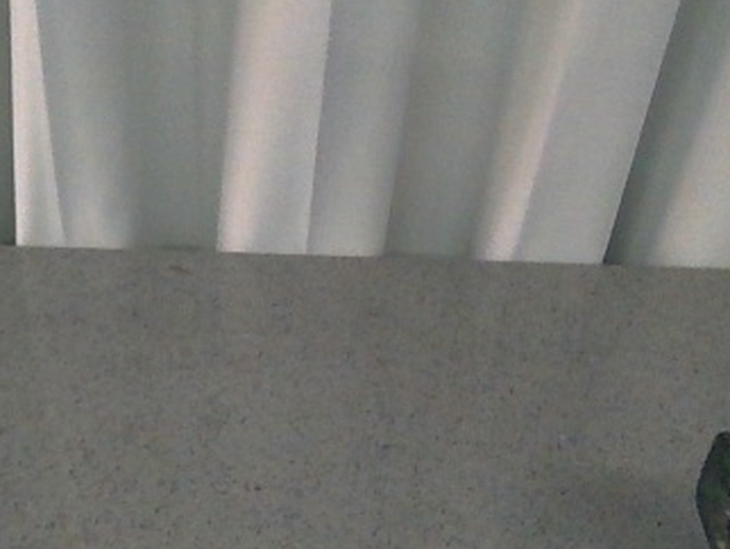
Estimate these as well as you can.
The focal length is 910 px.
the spot at pixel (313,10) distance from viewpoint:
55 cm.
larger camera distance the spot at pixel (520,178) or the spot at pixel (470,545):
The spot at pixel (520,178).
camera depth of the spot at pixel (282,191):
62 cm.
nearer to lens (the spot at pixel (674,243) / the spot at pixel (400,525)):
The spot at pixel (400,525).
Distance (the spot at pixel (520,178), the spot at pixel (282,191)):
16 cm.
